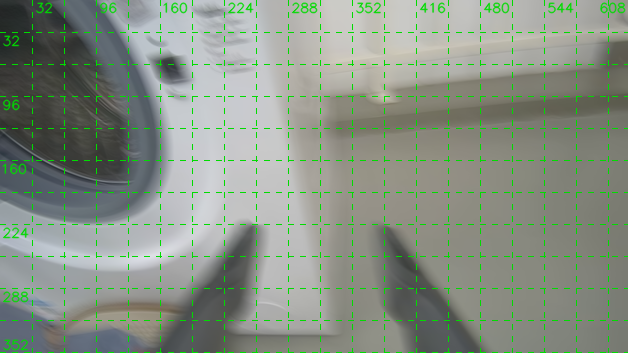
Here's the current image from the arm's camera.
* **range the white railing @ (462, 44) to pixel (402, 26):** 20.1 centimeters.
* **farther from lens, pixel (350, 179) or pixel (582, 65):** Pixel (582, 65).
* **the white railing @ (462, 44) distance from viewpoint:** 94.3 centimeters.
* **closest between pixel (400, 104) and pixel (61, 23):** Pixel (61, 23).
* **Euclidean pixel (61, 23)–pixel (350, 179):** 74.1 centimeters.
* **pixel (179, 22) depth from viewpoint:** 21.0 centimeters.
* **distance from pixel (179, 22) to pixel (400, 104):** 89.8 centimeters.
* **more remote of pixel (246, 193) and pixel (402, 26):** Pixel (402, 26).
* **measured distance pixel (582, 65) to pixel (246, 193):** 136.3 centimeters.
